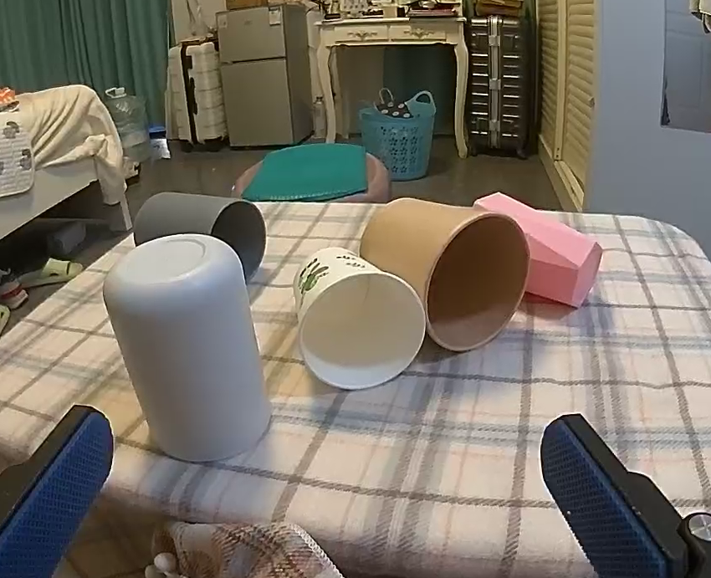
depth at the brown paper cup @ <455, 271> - 0.36 m
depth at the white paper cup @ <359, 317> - 0.29 m
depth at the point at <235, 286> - 0.23 m
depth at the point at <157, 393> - 0.23 m
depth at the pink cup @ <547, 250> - 0.34 m
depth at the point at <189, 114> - 2.80 m
